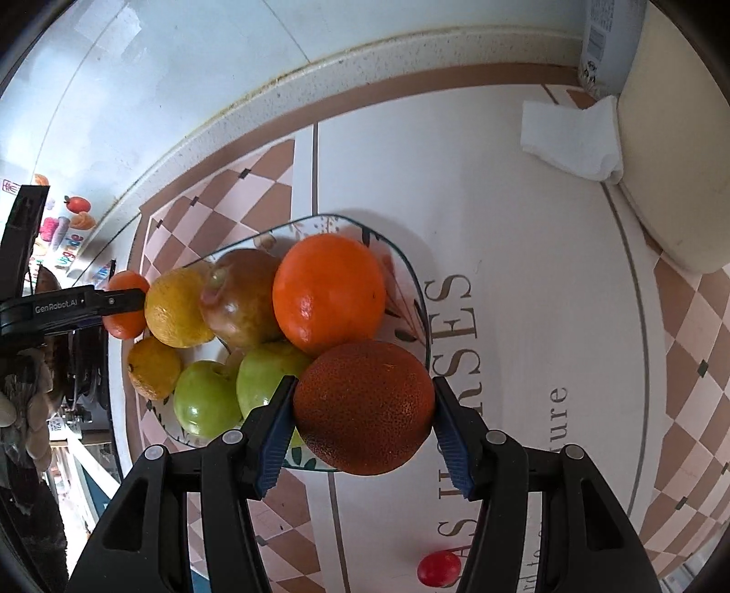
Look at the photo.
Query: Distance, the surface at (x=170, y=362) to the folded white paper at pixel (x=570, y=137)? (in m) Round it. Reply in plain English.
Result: The distance is about 0.36m.
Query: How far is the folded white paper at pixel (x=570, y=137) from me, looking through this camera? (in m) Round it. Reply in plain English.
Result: That's 0.13m.
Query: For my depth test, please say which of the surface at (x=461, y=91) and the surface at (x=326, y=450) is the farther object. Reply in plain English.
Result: The surface at (x=461, y=91) lies farther out.
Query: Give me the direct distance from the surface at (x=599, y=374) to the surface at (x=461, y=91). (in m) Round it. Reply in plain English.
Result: Close to 0.24m.
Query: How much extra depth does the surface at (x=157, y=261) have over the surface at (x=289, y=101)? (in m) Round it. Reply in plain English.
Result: It's 0.06m farther away.
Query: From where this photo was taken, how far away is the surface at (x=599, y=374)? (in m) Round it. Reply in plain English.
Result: It's roughly 0.12m from the lens.
